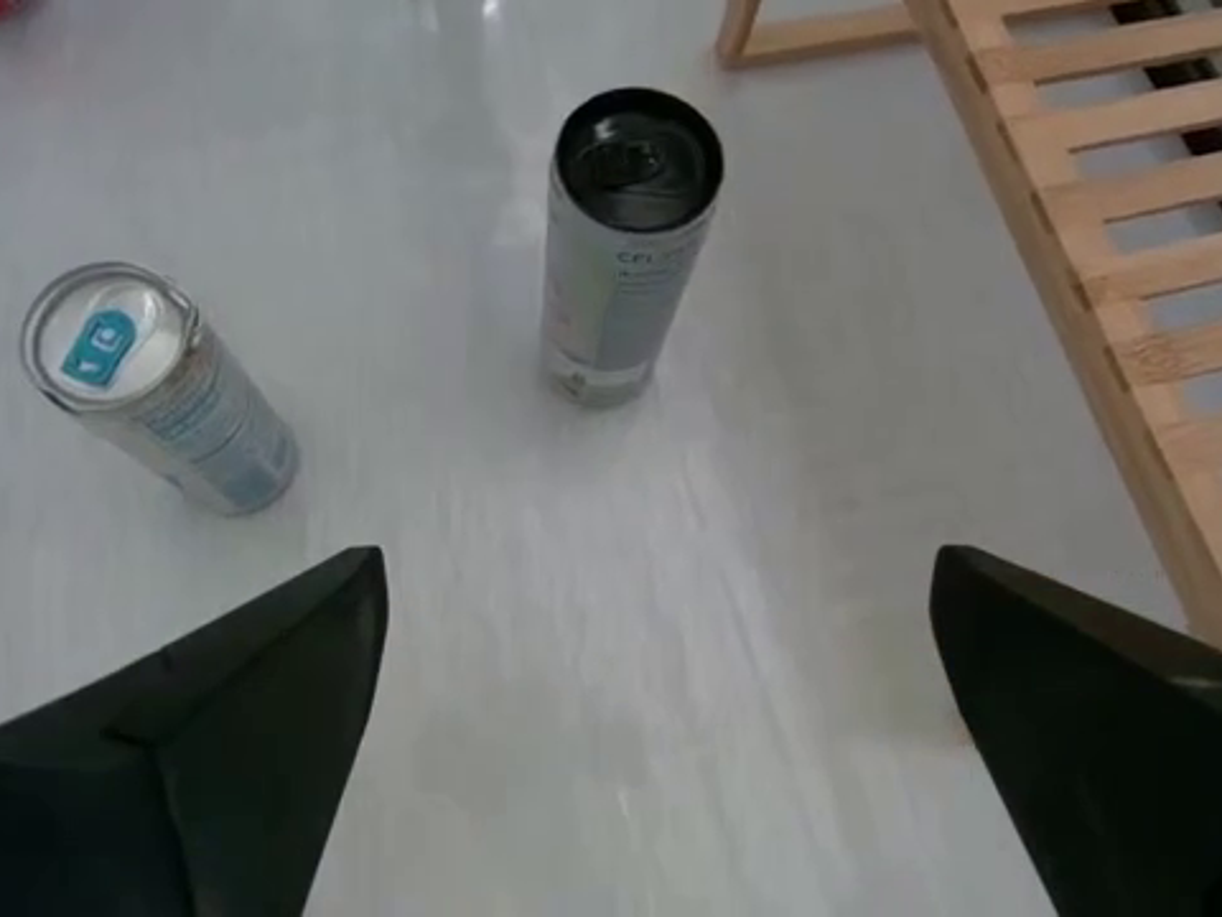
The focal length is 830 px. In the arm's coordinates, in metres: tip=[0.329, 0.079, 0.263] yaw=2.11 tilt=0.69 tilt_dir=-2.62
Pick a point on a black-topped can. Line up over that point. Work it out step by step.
Black-topped can: at (635, 177)
Spot straight below the gripper: (600, 701)
Offset right in the image ≈ 0.007 m
Offset up in the image ≈ 0.156 m
Image right, in the arm's axes = (cos(yaw), sin(yaw)) = (cos(2.11), sin(2.11)) = (-0.513, 0.858)
Image up, in the arm's axes = (-sin(yaw), cos(yaw)) = (-0.858, -0.513)
Move = offset right × image right + offset up × image up = 0.007 × (-0.513, 0.858) + 0.156 × (-0.858, -0.513) = (-0.137, -0.074) m
Target = tip + move = (0.329, 0.079) + (-0.137, -0.074) = (0.192, 0.005) m
Distance to move = √((-0.137)² + (-0.074)²) = 0.156 m
Lined up before moving (within 0.02 m)? 0.156 ≥ 0.02, so no
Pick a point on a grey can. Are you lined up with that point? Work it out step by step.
Grey can: at (126, 360)
Spot straight below the gripper: (600, 701)
Offset right in the image ≈ -0.153 m
Offset up in the image ≈ 0.094 m
Image right, in the arm's axes = (cos(yaw), sin(yaw)) = (cos(2.11), sin(2.11)) = (-0.513, 0.858)
Image up, in the arm's axes = (-sin(yaw), cos(yaw)) = (-0.858, -0.513)
Move = offset right × image right + offset up × image up = -0.153 × (-0.513, 0.858) + 0.094 × (-0.858, -0.513) = (-0.002, -0.179) m
Target = tip + move = (0.329, 0.079) + (-0.002, -0.179) = (0.327, -0.100) m
Distance to move = √((-0.002)² + (-0.179)²) = 0.179 m
Lined up (within 0.02 m)? 0.179 ≥ 0.02, so no
